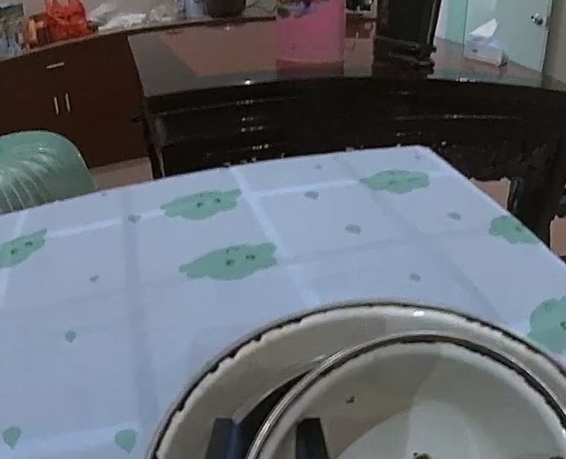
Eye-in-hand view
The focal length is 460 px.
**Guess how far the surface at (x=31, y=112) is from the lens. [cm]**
The camera is 213.8cm from the surface at (x=31, y=112).

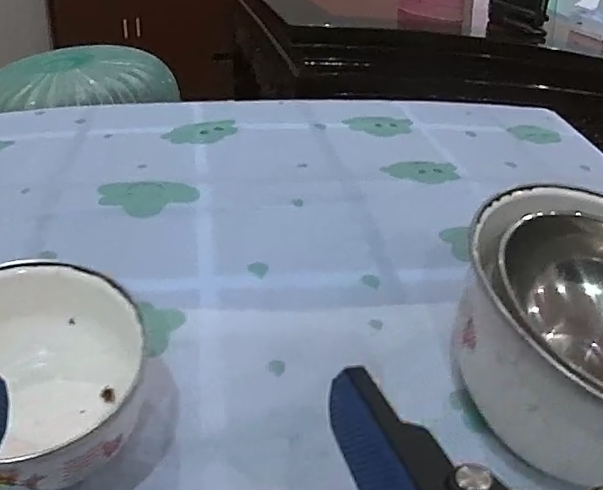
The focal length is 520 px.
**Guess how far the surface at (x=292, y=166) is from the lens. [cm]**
The camera is 39.4cm from the surface at (x=292, y=166).

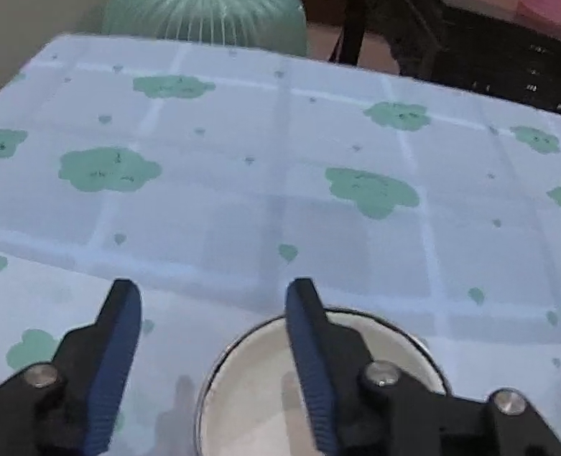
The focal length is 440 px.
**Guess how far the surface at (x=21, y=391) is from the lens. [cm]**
The camera is 6.9cm from the surface at (x=21, y=391).

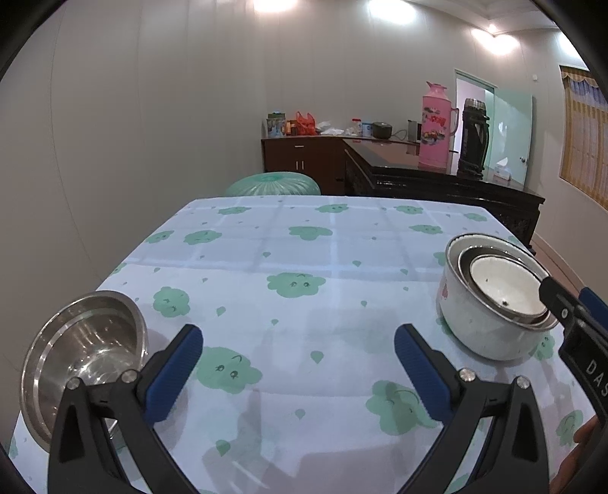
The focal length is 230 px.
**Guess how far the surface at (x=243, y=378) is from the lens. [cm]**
The camera is 17.5cm from the surface at (x=243, y=378).

